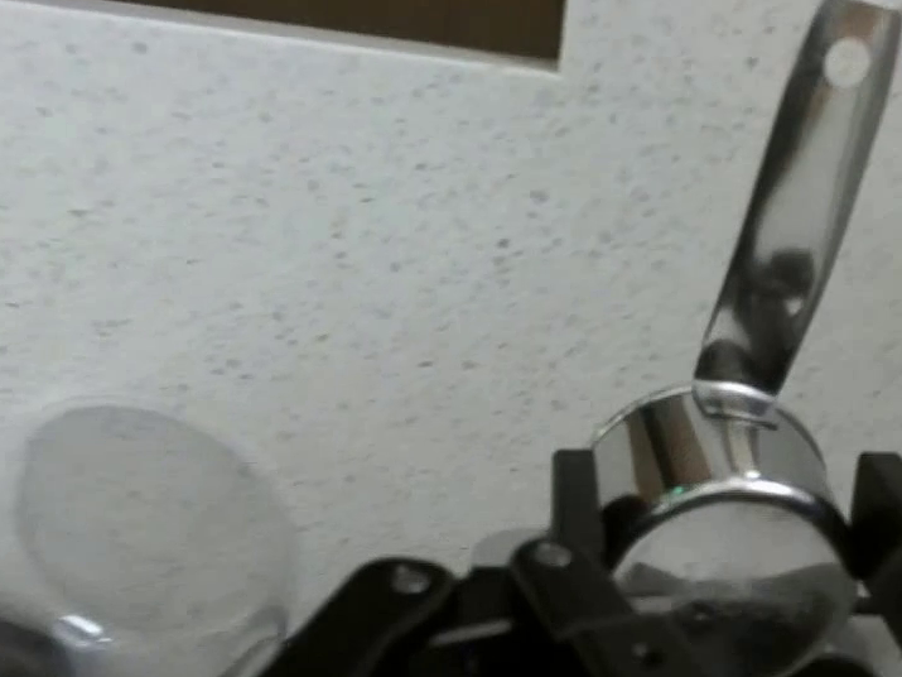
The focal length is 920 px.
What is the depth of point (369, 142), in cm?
27.7
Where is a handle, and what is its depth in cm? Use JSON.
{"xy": [838, 83], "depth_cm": 15.1}
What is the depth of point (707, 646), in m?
0.163
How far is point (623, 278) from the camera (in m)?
0.297
